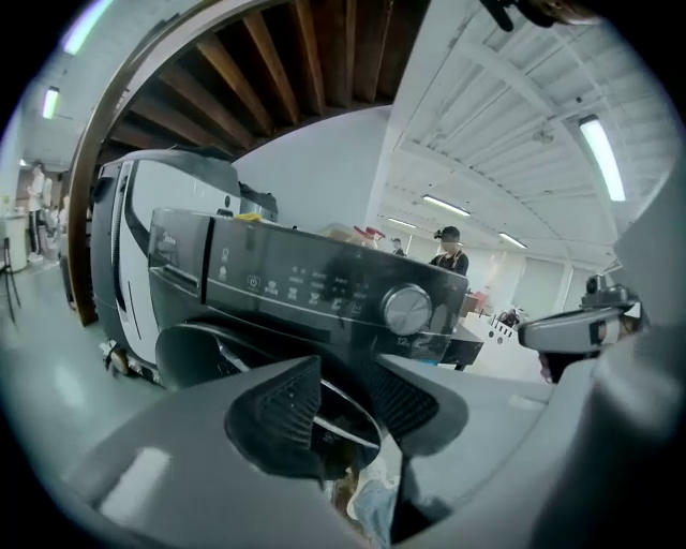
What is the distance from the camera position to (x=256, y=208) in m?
1.004

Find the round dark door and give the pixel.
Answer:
[198,350]

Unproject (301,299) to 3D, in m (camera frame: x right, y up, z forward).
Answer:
(-0.052, -0.029, 0.192)

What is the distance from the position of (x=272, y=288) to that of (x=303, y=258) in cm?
5.5

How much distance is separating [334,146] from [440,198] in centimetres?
295.1

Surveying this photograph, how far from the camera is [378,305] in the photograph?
197 millimetres

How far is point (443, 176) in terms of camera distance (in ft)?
7.398

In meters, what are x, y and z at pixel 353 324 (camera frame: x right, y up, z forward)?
(0.011, -0.061, 0.199)

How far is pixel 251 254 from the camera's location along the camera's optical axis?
0.606 ft

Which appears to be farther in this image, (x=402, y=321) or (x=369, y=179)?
(x=369, y=179)

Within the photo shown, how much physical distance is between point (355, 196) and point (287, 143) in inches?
33.66

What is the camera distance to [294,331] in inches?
7.81

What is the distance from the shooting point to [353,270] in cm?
19.0

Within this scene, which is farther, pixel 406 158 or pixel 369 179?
pixel 406 158

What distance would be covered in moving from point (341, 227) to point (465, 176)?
233.9 centimetres

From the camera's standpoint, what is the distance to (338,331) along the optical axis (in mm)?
200

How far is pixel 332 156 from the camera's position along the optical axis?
131.0 cm

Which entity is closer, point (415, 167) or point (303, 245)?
point (303, 245)
